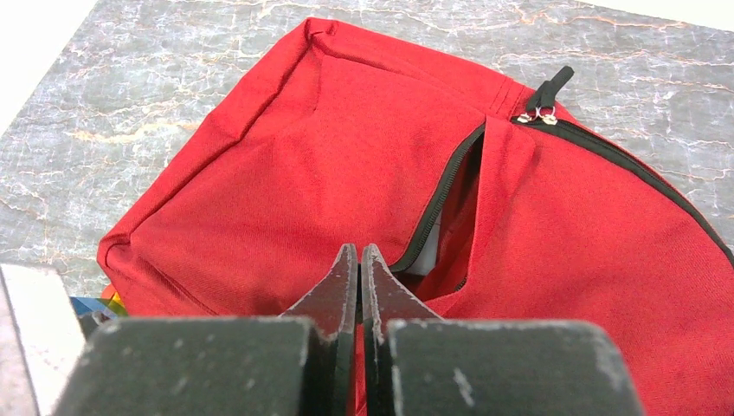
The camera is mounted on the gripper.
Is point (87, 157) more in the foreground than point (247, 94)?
no
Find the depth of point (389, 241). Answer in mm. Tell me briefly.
The camera depth at point (389, 241) is 249 mm.
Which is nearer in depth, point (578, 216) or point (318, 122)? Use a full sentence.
Looking at point (578, 216) and point (318, 122), the camera sits closer to point (578, 216).
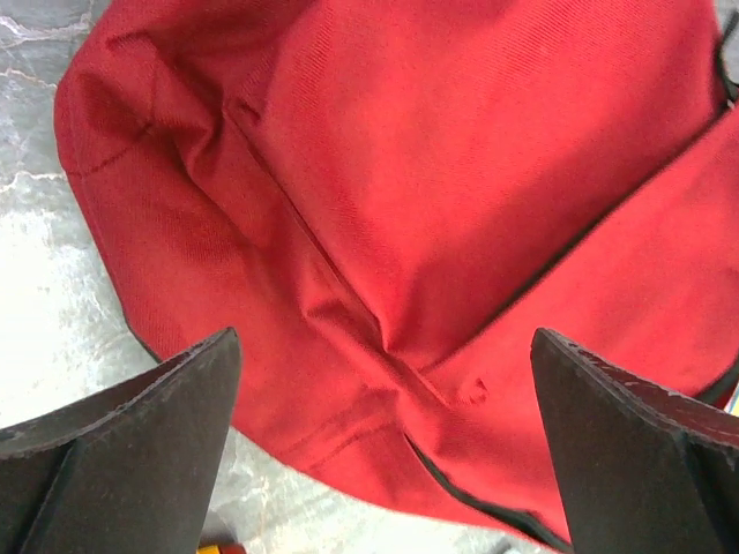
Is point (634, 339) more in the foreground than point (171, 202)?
no
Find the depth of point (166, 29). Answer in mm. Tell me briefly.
The camera depth at point (166, 29) is 157 mm.
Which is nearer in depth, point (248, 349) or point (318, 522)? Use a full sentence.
Looking at point (248, 349) and point (318, 522), the camera sits closer to point (248, 349).
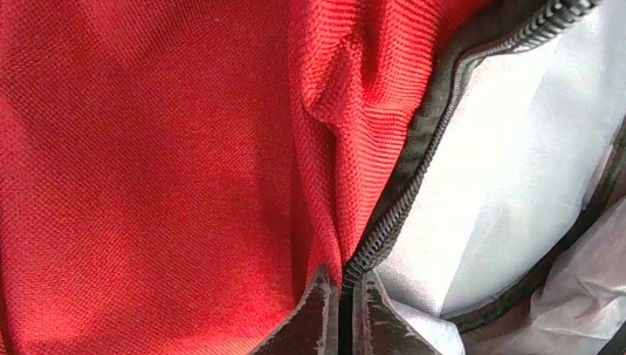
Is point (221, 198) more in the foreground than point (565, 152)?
yes
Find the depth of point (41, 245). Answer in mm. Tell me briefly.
The camera depth at point (41, 245) is 153 mm.
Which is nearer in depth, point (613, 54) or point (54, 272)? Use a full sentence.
Looking at point (613, 54) and point (54, 272), the camera sits closer to point (54, 272).
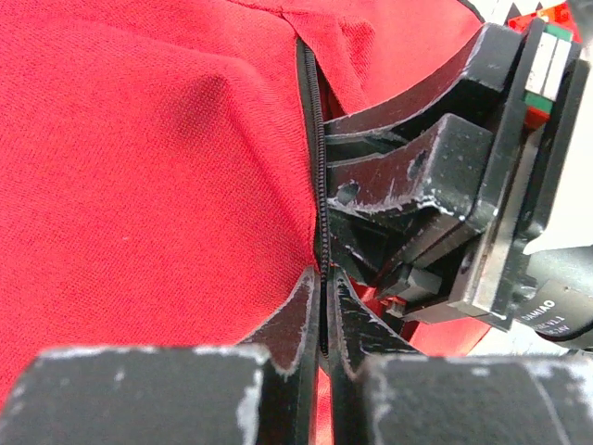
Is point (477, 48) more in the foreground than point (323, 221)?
yes
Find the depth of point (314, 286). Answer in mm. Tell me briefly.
The camera depth at point (314, 286) is 120 mm.
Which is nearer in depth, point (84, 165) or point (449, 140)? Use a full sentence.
Looking at point (84, 165) and point (449, 140), the camera sits closer to point (449, 140).
